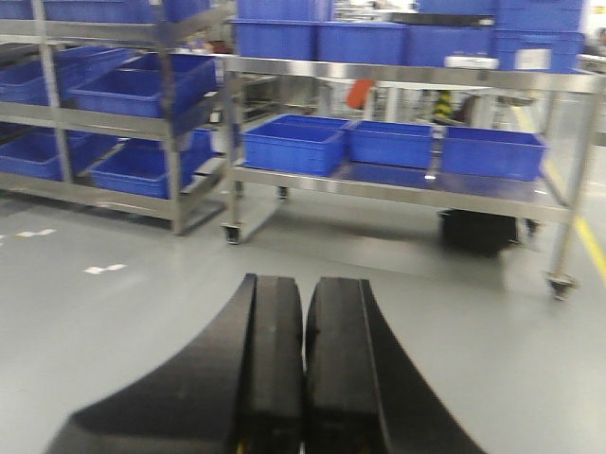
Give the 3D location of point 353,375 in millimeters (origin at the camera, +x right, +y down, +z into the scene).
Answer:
(11, 29, 80)

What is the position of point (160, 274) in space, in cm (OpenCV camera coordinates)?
(-56.1, 29.3, 199.9)

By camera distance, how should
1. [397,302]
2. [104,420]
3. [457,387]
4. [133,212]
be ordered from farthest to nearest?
[133,212] > [397,302] > [457,387] > [104,420]

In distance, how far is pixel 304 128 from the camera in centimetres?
235.7

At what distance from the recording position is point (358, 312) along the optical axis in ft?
0.322

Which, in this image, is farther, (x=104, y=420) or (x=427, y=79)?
(x=427, y=79)

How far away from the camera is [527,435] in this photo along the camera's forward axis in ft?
4.209

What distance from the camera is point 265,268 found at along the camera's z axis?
2.059 metres

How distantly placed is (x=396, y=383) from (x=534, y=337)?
6.082 ft

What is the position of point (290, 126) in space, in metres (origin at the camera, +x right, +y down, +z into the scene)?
(-0.009, -0.409, 2.381)

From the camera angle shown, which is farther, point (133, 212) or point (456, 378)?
point (133, 212)

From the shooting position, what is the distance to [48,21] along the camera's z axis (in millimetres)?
2025

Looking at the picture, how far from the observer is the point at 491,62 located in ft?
5.554

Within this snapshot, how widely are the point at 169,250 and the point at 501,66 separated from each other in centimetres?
159.0

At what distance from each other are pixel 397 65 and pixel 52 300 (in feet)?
5.204

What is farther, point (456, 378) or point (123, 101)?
point (123, 101)

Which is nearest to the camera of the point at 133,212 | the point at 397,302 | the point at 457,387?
the point at 457,387

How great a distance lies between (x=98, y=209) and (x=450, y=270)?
1.838 meters

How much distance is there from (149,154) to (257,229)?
30.19 inches

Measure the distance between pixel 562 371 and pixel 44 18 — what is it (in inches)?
95.54

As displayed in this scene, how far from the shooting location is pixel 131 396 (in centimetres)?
6.9

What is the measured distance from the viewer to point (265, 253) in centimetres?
218.2

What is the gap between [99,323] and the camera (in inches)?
66.56
